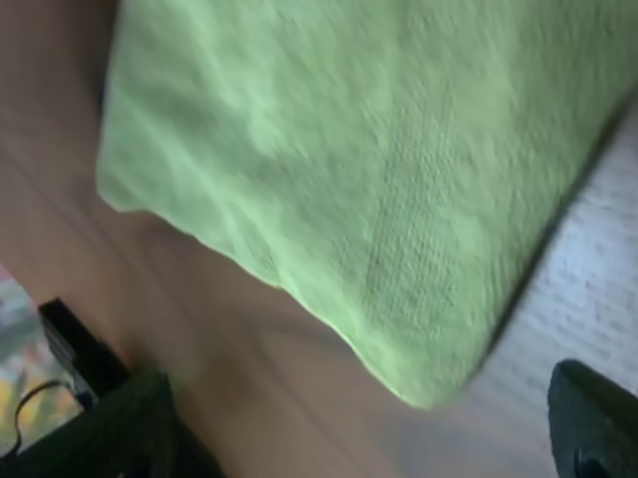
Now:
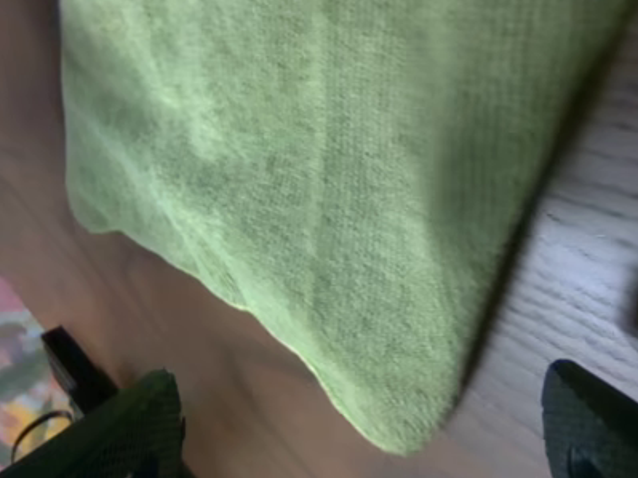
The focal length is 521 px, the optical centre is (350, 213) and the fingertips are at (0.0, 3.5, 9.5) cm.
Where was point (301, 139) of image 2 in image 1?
[363, 142]
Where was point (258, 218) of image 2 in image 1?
[316, 207]
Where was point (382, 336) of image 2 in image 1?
[427, 310]
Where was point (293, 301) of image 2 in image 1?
[346, 279]
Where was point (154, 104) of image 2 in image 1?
[213, 101]
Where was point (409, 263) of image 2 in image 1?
[457, 250]
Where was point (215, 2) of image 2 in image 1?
[292, 19]
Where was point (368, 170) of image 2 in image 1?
[425, 172]
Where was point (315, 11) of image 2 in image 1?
[388, 39]
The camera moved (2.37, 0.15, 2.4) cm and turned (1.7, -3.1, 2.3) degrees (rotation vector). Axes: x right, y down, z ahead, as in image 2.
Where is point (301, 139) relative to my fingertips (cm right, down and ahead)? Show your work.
Match in image 1: (363, 142)
Lens distortion: small
Corrected for the turn = (363, 142) rotated by (-1.7, 3.1, -2.3) degrees = (389, 156)
Parallax in x = 389 − 301 = 88 px
Pixels from centre = 389 − 350 = 39 px
Depth = (focal length × move right − pixels from centre × move ahead) ÷ parallax = (521 × 2.37 − 39 × 2.4) ÷ 88 = (1234.77 − 93.6) ÷ 88 = 1141.17 ÷ 88 = 13.0 cm
Right of the camera = (x − centre x) × depth ÷ focal length = (301 − 350) × 13.0 ÷ 521 = -1.2 cm
Down from the camera = (y − centre y) × depth ÷ focal length = (139 − 213) × 13.0 ÷ 521 = -1.8 cm
From the fingertips = (right, down, depth) − fingertips = (-1.2, -1.8, 13.0) − (0.0, 3.5, 9.5) = (-1.2, -5.3, 3.5) cm
If I closed now, would that point be between the fingertips? no
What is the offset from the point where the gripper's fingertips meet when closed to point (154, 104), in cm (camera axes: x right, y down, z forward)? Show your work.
Match in image 1: (213, 101)
Lens distortion: small
Corrected for the turn = (213, 101) rotated by (-1.7, 3.1, -2.3) degrees = (239, 123)
Parallax in x = 239 − 154 = 85 px
Pixels from centre = 239 − 350 = -111 px
Depth = (focal length × move right − pixels from centre × move ahead) ÷ parallax = (521 × 2.37 − (-111) × 2.4) ÷ 85 = (1234.77 − (-266.4)) ÷ 85 = 1501.17 ÷ 85 = 17.7 cm
Right of the camera = (x − centre x) × depth ÷ focal length = (154 − 350) × 17.7 ÷ 521 = -6.7 cm
Down from the camera = (y − centre y) × depth ÷ focal length = (104 − 213) × 17.7 ÷ 521 = -3.7 cm
From the fingertips = (right, down, depth) − fingertips = (-6.7, -3.7, 17.7) − (0.0, 3.5, 9.5) = (-6.7, -7.2, 8.2) cm
If I closed now, would that point be between the fingertips? no
